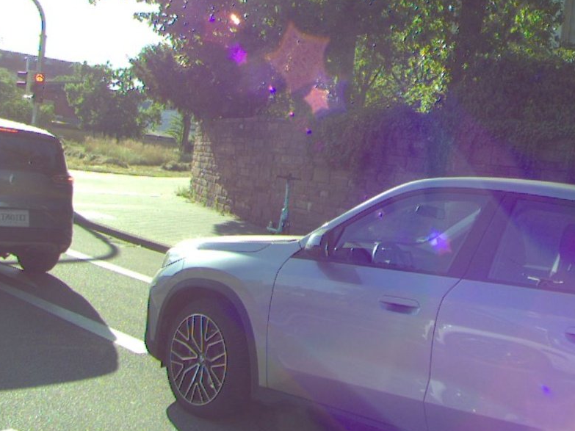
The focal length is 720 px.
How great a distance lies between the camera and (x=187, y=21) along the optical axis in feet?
60.0

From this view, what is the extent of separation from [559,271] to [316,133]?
33.3 ft

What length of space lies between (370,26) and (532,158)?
204 inches

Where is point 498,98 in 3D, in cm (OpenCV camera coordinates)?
(340, -182, 1136)

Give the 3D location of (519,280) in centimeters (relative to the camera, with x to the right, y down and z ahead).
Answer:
(113, 30, 347)

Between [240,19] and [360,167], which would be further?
[240,19]

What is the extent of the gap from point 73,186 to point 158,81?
12.5m

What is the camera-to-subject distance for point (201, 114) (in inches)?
812

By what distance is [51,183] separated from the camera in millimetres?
7816

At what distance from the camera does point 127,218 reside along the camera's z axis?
15.5 m

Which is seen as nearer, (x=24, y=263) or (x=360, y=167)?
(x=24, y=263)

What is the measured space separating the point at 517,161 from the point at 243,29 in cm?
1165

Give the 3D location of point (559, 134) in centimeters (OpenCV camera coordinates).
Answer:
(396, -114, 1024)

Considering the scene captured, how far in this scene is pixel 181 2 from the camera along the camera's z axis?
20.0 m

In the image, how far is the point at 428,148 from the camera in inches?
471

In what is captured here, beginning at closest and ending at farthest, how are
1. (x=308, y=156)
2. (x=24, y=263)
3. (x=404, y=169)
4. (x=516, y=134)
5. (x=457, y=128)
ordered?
(x=24, y=263) < (x=516, y=134) < (x=457, y=128) < (x=404, y=169) < (x=308, y=156)

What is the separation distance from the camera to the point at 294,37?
16.7m

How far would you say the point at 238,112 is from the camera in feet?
65.8

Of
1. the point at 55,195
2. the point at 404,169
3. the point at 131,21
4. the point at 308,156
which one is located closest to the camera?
the point at 55,195

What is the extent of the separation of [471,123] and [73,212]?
6396 mm

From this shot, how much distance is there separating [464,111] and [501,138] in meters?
0.93

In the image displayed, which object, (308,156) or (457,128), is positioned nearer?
(457,128)

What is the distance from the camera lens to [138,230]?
13.8m
